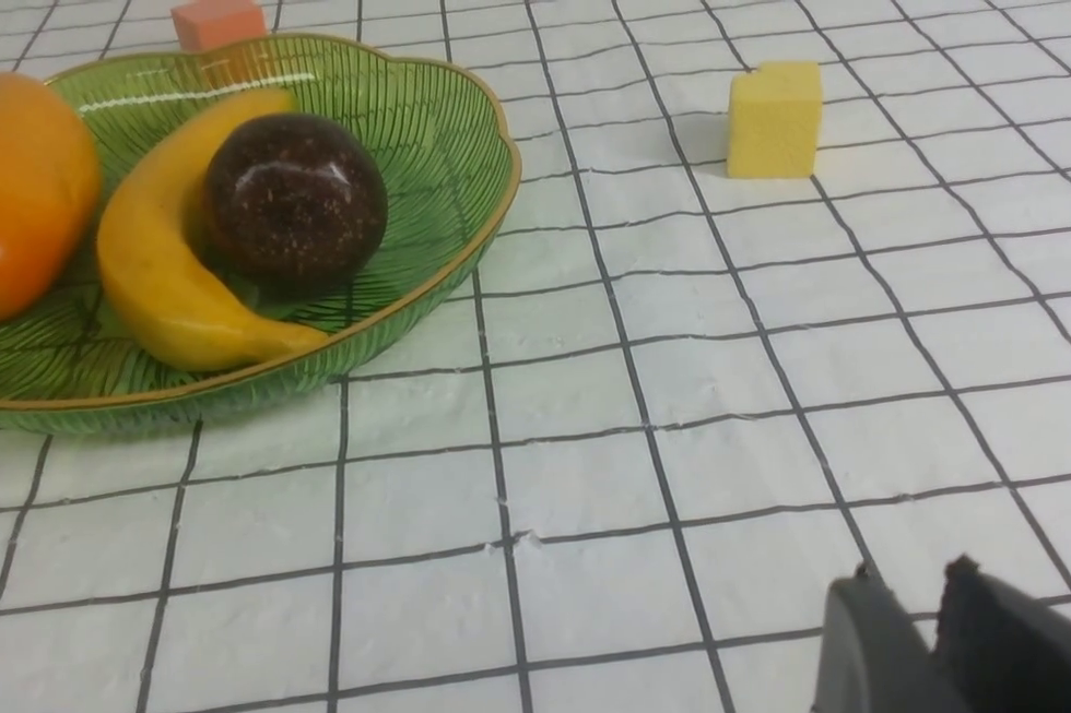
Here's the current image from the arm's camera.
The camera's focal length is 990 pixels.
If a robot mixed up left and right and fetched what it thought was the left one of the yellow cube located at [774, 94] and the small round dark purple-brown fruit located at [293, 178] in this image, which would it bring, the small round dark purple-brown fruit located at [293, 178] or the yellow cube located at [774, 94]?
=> the yellow cube
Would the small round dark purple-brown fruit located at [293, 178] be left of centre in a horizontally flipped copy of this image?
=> no
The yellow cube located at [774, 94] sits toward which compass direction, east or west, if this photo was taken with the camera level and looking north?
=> east
